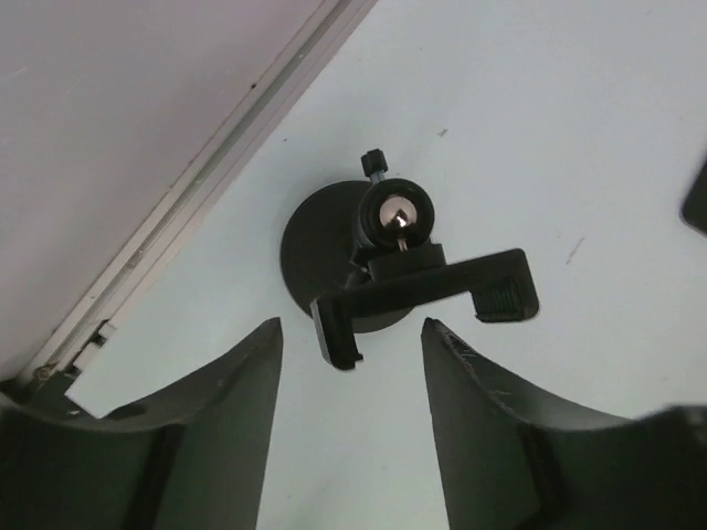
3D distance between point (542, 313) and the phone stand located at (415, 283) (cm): 23.8
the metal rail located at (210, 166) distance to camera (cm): 34.1
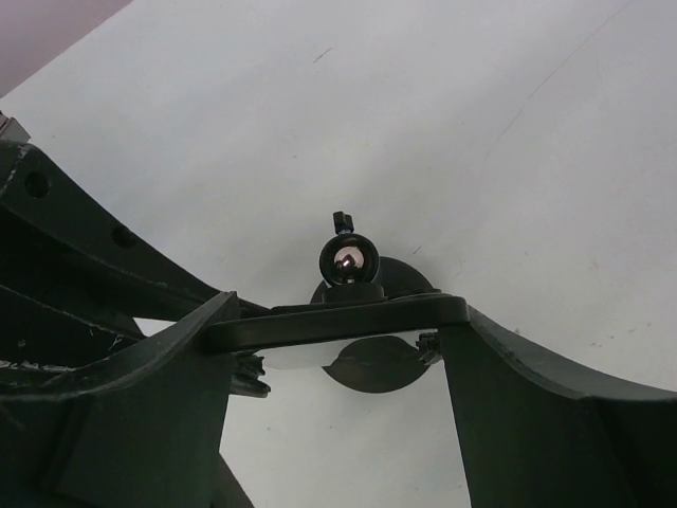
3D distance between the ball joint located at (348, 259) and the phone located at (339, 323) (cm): 8.3
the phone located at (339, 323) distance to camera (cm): 11.2
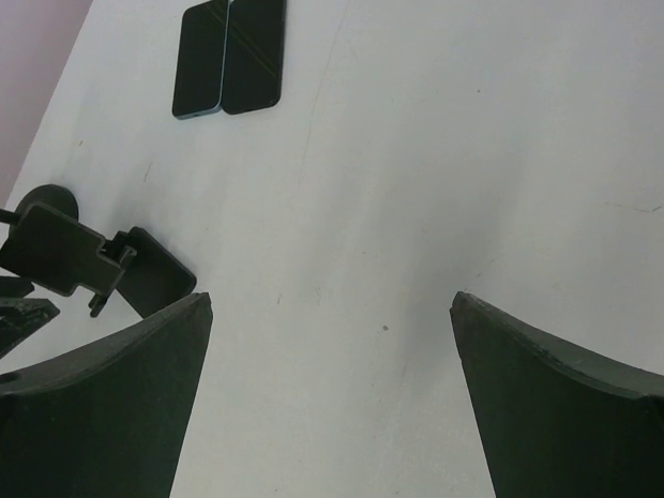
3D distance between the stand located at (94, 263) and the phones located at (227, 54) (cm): 27.3
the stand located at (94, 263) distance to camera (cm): 41.1
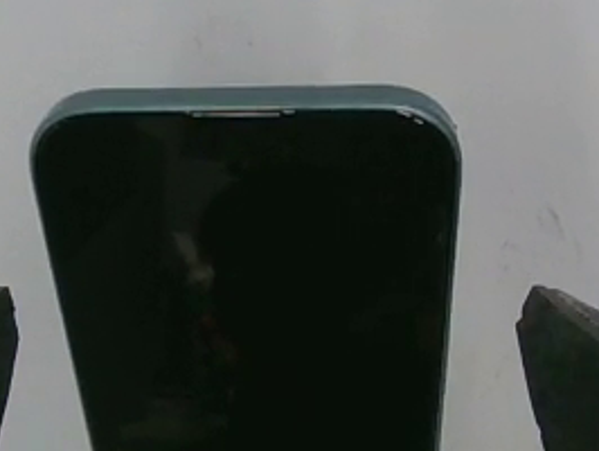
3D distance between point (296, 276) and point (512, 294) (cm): 16.3
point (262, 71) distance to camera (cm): 33.0
